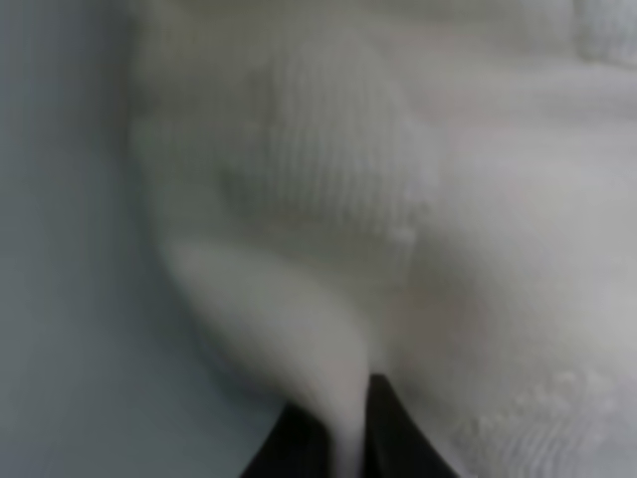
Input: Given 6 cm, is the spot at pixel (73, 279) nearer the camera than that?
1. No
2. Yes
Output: 1. No
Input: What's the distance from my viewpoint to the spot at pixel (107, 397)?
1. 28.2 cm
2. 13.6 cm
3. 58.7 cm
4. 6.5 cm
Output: 2. 13.6 cm
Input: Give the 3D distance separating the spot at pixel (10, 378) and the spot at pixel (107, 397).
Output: 2.2 cm
